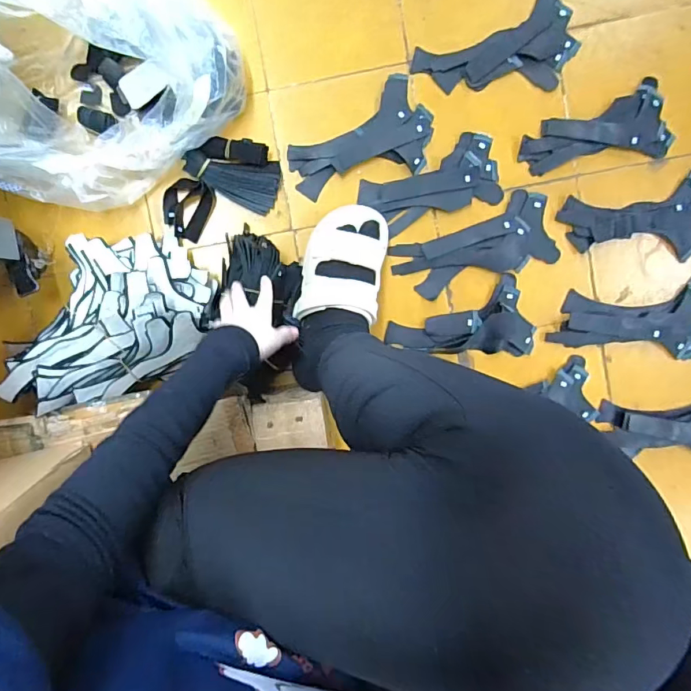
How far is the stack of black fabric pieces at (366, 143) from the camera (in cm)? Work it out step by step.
Edge pixels: (303, 195), (426, 109)
Real size ≈ 21.1 cm
Size in the image = √((426 − 303)² + (195 − 109)²) = 150 px
Focal length ≈ 460 px
Distance from the camera = focal length × real size / size in the image = 460 × 21.1 / 150 = 64.7 cm
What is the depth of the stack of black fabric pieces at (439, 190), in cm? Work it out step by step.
Edge pixels: (358, 203), (495, 160)
Real size ≈ 20.1 cm
Size in the image = √((495 − 358)² + (203 − 160)²) = 144 px
Distance from the camera = focal length × real size / size in the image = 460 × 20.1 / 144 = 64.2 cm
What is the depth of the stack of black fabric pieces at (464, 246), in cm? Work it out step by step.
Edge pixels: (391, 271), (544, 223)
Real size ≈ 22.6 cm
Size in the image = √((544 − 391)² + (271 − 223)²) = 160 px
Distance from the camera = focal length × real size / size in the image = 460 × 22.6 / 160 = 65.0 cm
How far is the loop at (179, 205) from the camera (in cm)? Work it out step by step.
Edge pixels: (190, 178), (190, 241)
Real size ≈ 9.1 cm
Size in the image = 241 − 178 = 63 px
Distance from the camera = focal length × real size / size in the image = 460 × 9.1 / 63 = 66.4 cm
